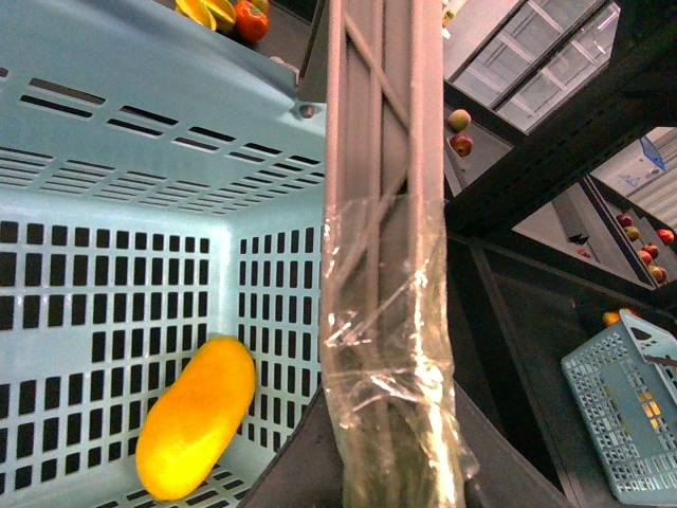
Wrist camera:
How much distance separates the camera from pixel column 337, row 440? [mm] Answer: Somewhere near 64 millimeters.
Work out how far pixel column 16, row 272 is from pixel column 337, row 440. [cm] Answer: Around 28.3 centimeters.
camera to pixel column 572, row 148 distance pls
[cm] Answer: Estimated at 84.4 centimeters.
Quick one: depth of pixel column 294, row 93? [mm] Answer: 164 millimeters or so.
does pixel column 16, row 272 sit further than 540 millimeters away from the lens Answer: No
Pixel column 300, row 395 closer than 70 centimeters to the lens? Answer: Yes
